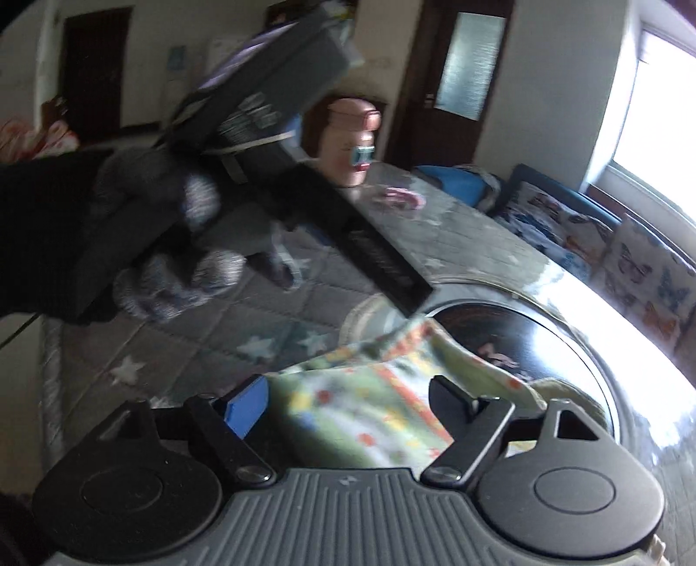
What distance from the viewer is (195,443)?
7.1 centimetres

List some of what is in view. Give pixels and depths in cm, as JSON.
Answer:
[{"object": "garment", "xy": [374, 409], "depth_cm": 17.3}]

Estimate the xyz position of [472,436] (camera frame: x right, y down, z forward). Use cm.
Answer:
(3.1, 3.3, 7.0)

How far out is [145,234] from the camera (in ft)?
0.409

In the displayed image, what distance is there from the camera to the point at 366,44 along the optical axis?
2294mm

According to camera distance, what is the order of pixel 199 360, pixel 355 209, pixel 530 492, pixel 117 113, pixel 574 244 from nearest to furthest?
pixel 530 492 < pixel 355 209 < pixel 199 360 < pixel 574 244 < pixel 117 113

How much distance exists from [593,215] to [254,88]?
187.4 centimetres

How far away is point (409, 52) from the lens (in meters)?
2.029

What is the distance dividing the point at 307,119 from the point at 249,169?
9.927ft

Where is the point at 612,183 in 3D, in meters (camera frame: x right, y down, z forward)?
(1.913, -0.858, 1.624)

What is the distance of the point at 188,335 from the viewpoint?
0.708 ft

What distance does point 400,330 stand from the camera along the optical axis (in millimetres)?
243

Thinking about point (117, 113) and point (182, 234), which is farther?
point (117, 113)

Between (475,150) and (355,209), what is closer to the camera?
(355,209)

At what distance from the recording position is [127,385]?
0.170 meters

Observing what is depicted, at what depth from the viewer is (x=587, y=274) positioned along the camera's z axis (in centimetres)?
128.2

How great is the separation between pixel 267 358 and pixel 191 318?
0.071 meters

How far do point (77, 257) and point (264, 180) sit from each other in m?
0.101
